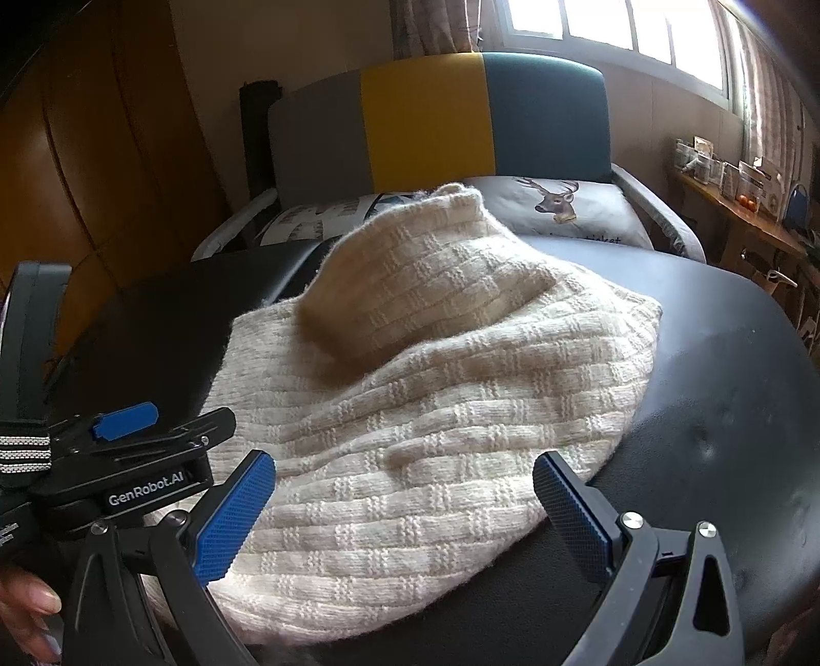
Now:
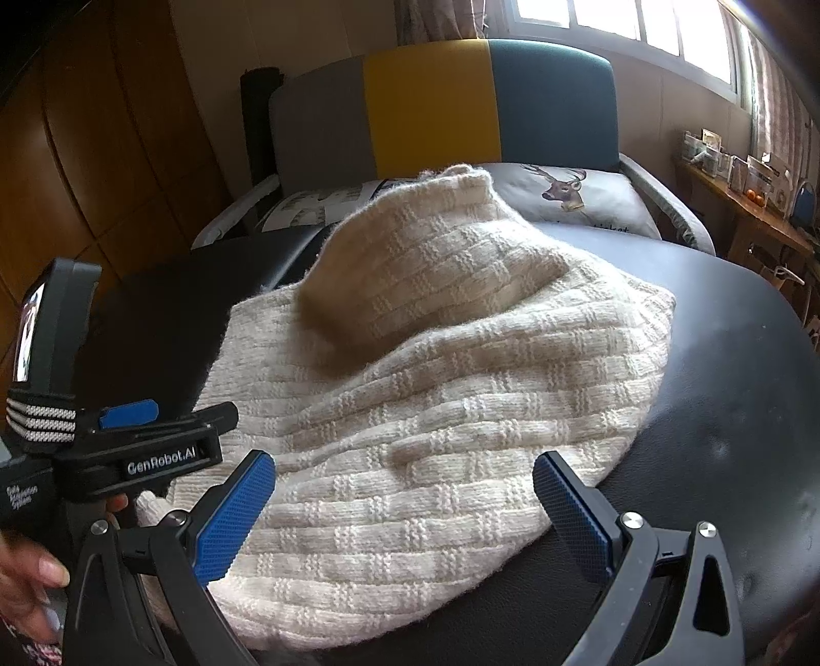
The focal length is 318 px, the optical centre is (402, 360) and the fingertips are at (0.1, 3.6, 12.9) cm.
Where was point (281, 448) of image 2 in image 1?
[283, 453]
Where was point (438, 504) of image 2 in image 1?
[431, 503]
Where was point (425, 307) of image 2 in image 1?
[419, 321]
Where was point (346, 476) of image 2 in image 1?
[346, 478]
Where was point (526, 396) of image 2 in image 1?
[513, 403]
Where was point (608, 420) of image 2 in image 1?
[592, 424]
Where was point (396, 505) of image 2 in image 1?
[393, 504]
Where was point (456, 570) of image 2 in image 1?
[449, 565]
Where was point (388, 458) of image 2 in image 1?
[384, 461]
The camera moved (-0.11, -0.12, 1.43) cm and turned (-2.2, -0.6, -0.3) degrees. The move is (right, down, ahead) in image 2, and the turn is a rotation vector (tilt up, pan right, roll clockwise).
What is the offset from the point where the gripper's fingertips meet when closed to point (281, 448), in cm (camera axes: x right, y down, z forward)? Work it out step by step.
In image 1: (283, 453)
Lens distortion: small
Without the rotation = (283, 453) rotated by (2.2, 0.6, 0.3) degrees = (288, 439)
Parallax in y = 439 - 448 = -9 px, too small to triangulate
Depth ≈ 20.5 cm
Right of the camera ≈ -8.5 cm
Down from the camera ≈ 6.1 cm
Offset = (right, down, depth) - fingertips = (-8.5, 6.1, 20.5) - (0.1, 3.6, 12.9) = (-8.6, 2.5, 7.6) cm
Is that point where the fingertips would close? no
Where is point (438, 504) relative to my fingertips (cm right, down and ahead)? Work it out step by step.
In image 1: (431, 503)
Lens distortion: small
Without the rotation = (431, 503) rotated by (2.2, 0.6, 0.3) degrees = (433, 489)
Parallax in y = 489 - 504 = -15 px
Pixels from centre = 489 - 360 = 129 px
Depth = (focal length * move down - pixels from centre * move ahead) / parallax = (318 * (-0.12) - 129 * 1.43) / (-15) = (-38.16 - 184.47) / (-15) = -222.63 / (-15) = 14.8 cm
Right of the camera ≈ 1.8 cm
Down from the camera ≈ 7.3 cm
Offset = (right, down, depth) - fingertips = (1.8, 7.3, 14.8) - (0.1, 3.6, 12.9) = (1.7, 3.7, 1.9) cm
Is that point where the fingertips would close? no
